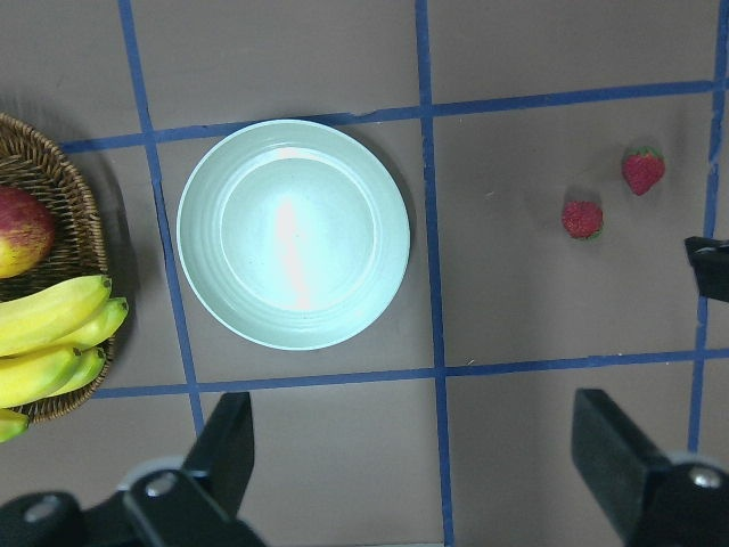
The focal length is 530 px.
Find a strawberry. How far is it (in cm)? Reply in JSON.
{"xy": [644, 165], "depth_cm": 42.1}
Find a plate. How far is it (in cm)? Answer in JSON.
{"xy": [294, 233], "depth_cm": 46.4}
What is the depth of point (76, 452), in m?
0.535
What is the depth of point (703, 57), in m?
0.427
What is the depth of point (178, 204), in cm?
46.9
